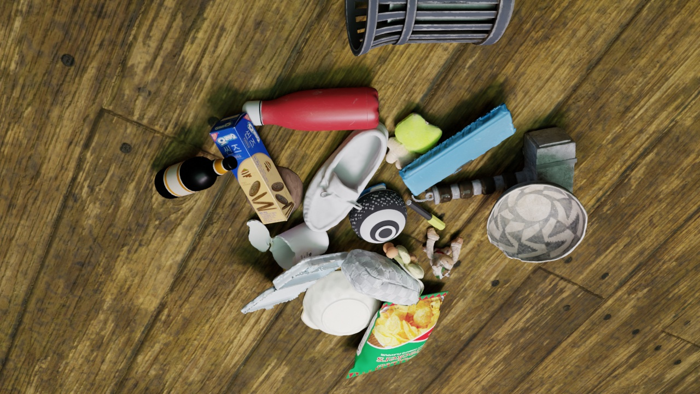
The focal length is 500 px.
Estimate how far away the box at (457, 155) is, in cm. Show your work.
Edges: (405, 184), (511, 116)
True size ≈ 24.0 cm
Size in pixels = √((511 - 405)² + (184 - 116)²) = 126 px
Depth = focal length · true size / size in pixels = 500 · 24.0 / 126 = 95.2 cm
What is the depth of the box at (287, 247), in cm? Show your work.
Edges: (248, 239), (329, 244)
True size ≈ 16.6 cm
Size in pixels = √((329 - 248)² + (244 - 239)²) = 81 px
Depth = focal length · true size / size in pixels = 500 · 16.6 / 81 = 102.5 cm
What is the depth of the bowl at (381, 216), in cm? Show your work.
Edges: (348, 216), (407, 216)
True size ≈ 11.8 cm
Size in pixels = 407 - 348 = 59 px
Depth = focal length · true size / size in pixels = 500 · 11.8 / 59 = 100.0 cm
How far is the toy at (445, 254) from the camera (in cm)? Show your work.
Edges: (429, 227), (441, 279)
True size ≈ 11.5 cm
Size in pixels = √((441 - 429)² + (279 - 227)²) = 53 px
Depth = focal length · true size / size in pixels = 500 · 11.5 / 53 = 108.5 cm
